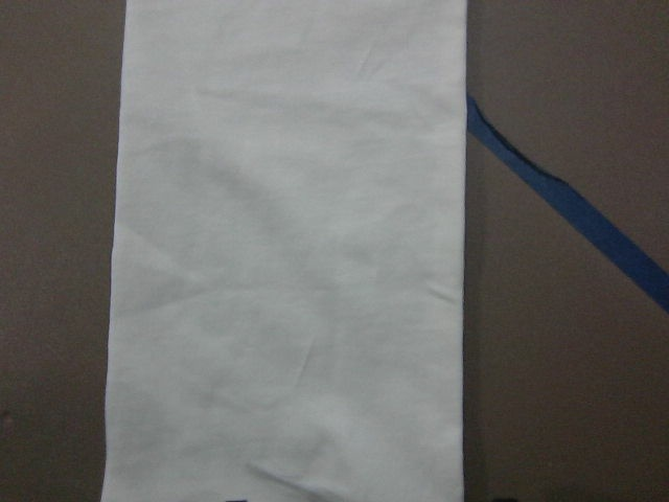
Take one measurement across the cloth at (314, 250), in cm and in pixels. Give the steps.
Physical size ≈ 12.2 cm
Edge pixels: (114, 249), (463, 252)
Size in the image = sqrt((463 - 114)^2 + (252 - 249)^2) = 349 px
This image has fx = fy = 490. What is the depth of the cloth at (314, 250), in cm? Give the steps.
Distance from the camera = focal length * physical size / size in the image = 490 * 12.2 / 349 = 17.1 cm
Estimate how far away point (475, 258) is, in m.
0.170
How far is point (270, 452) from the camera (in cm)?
16.1
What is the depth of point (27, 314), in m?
0.182
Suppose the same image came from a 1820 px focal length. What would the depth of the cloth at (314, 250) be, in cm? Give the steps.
Distance from the camera = focal length * physical size / size in the image = 1820 * 12.2 / 349 = 63.6 cm
